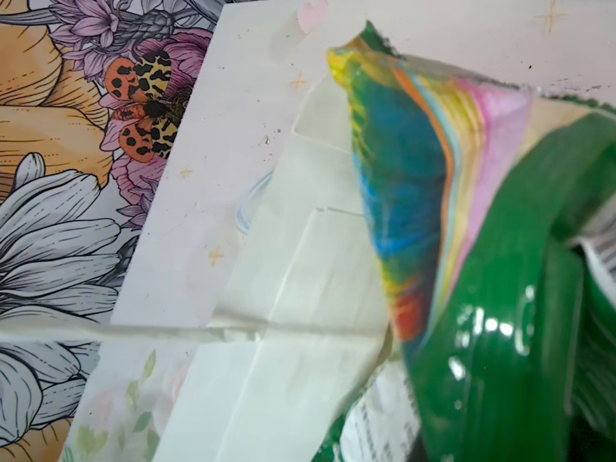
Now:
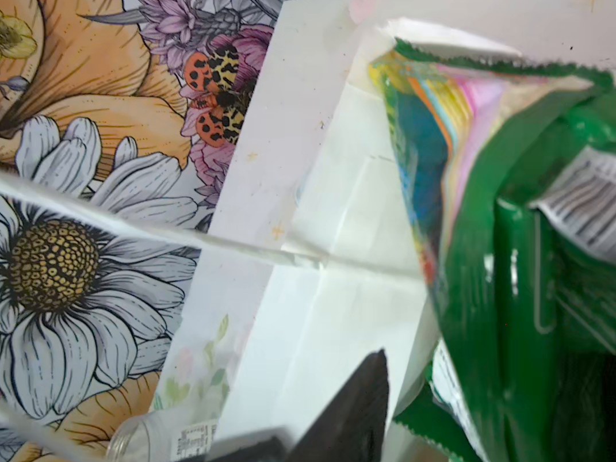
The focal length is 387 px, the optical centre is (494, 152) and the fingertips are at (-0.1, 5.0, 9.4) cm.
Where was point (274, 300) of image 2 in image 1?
[199, 382]
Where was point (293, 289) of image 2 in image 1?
[222, 367]
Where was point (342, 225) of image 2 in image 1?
[284, 286]
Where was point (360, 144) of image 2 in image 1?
[304, 195]
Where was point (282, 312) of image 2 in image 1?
[209, 395]
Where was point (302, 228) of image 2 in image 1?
[235, 298]
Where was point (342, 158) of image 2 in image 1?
[282, 213]
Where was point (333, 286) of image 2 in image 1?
[272, 356]
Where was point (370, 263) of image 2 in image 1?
[315, 325]
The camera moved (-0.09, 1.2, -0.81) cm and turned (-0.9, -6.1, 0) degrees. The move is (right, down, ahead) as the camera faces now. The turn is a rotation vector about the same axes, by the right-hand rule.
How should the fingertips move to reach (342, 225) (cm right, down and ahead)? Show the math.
In image 1: (284, 286)
Lens distortion: small, but non-square pixels can throw off triangulation
Depth ~ 12.8 cm
Right of the camera ~ -5.0 cm
Down from the camera ~ 2.2 cm
From the fingertips = (right, down, depth) - fingertips = (-5.0, 2.2, 12.8) - (-0.1, 5.0, 9.4) = (-4.9, -2.8, 3.4) cm
If I closed now, would that point be between the fingertips? no
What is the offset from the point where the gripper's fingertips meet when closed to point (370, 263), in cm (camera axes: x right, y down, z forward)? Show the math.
In image 1: (315, 325)
Lens distortion: small
Without the rotation = (315, 325) rotated by (0.9, 6.1, 0) degrees = (364, 311)
Shift in y = 311 - 263 = 48 px
Pixels from centre = 311 - 152 = 159 px
Depth = (focal length * move down - pixels from centre * move ahead) / shift = (387 * 1.2 - 159 * (-0.81)) / 48 = (464.4 - (-128.79)) / 48 = 593.19 / 48 = 12.4 cm
Right of the camera ~ -4.0 cm
Down from the camera ~ 3.3 cm
From the fingertips = (right, down, depth) - fingertips = (-4.0, 3.3, 12.4) - (-0.1, 5.0, 9.4) = (-3.9, -1.7, 3.0) cm
If I closed now, would that point be between the fingertips? no
